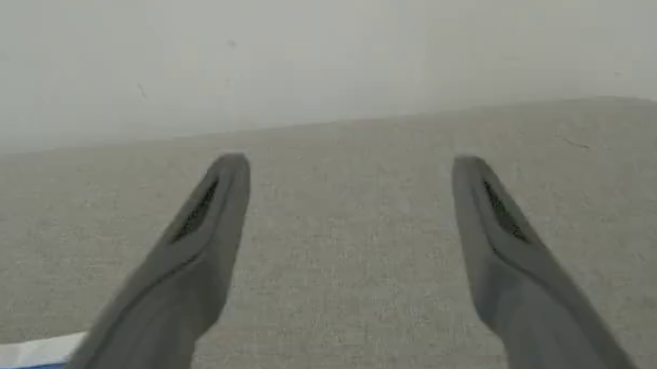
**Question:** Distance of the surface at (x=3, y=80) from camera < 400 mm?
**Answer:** Nope.

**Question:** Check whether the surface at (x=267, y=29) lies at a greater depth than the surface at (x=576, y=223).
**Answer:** Yep.

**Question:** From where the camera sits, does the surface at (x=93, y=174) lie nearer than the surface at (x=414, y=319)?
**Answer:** Nope.

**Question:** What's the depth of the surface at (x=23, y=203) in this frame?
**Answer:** Around 455 mm.

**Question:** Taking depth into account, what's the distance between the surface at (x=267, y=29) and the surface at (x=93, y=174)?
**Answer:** Around 239 mm.

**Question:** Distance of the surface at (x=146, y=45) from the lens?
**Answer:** Around 615 mm.

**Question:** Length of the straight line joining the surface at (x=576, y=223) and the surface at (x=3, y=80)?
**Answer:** Around 663 mm.

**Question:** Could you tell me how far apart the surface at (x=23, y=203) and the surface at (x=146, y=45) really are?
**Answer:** Around 242 mm.

